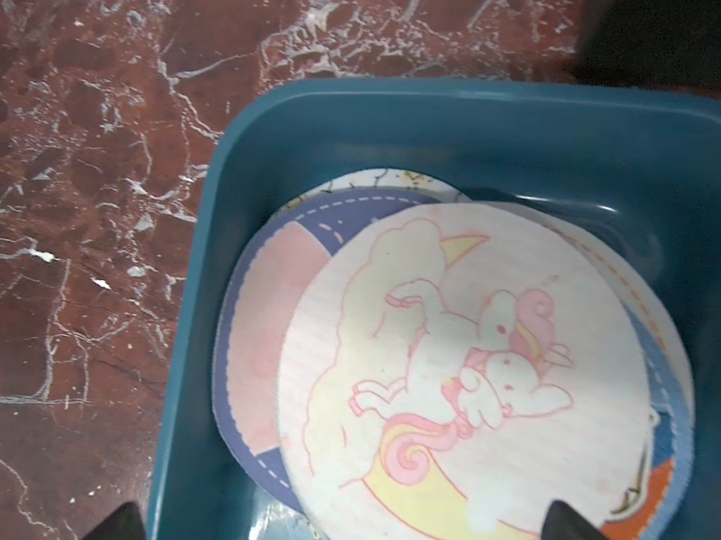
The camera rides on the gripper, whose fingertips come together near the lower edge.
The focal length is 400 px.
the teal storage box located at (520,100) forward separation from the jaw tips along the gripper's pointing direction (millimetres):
124
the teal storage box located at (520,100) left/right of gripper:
right
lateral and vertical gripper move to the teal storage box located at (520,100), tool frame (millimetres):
right by 75, up by 81
